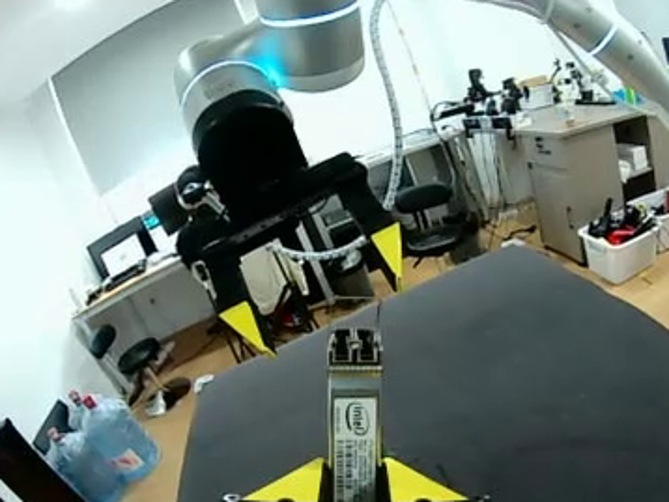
Along the camera's optical axis, how much farther is the surface at [107, 92] than the surface at [425, 418]?
Answer: 2.16 m
What is the distance between the camera and the surface at [148, 131]?
Answer: 2.72 m
whats closer to the camera the surface at [458, 308] or the surface at [490, 155]
Answer: the surface at [458, 308]
How far apart are the surface at [107, 92] and the surface at [458, 308] in real space, point to point?
Answer: 3.14 m
Depth to the surface at [427, 249], please.
Answer: 1.93 m
Distance from camera to the surface at [165, 366]: does it exceed 6 m? True or false?
Answer: false
